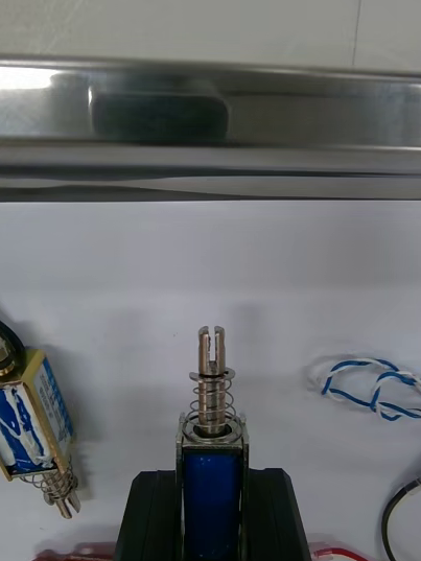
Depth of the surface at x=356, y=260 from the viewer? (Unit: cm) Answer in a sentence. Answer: The z-distance from the camera to the surface at x=356, y=260 is 11.0 centimetres.
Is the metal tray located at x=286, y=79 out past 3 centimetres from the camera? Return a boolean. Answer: True
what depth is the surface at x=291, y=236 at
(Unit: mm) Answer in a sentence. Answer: The surface at x=291, y=236 is at a depth of 105 millimetres.
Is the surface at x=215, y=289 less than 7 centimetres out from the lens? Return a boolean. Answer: False
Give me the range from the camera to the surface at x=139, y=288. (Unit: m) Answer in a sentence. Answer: From the viewpoint of this photo, the surface at x=139, y=288 is 0.104 metres away.
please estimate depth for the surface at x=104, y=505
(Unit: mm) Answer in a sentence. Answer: The distance from the camera to the surface at x=104, y=505 is 127 millimetres.
